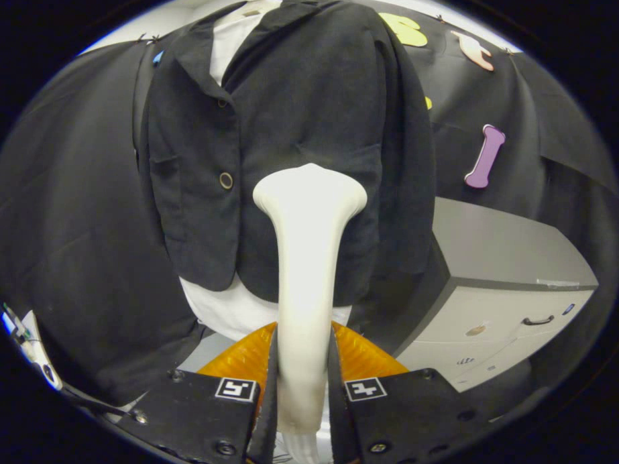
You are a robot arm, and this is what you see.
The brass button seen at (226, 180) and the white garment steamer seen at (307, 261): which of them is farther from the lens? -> the brass button
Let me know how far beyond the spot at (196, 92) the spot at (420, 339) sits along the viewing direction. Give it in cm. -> about 7 centimeters
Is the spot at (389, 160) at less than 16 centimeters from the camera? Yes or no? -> no
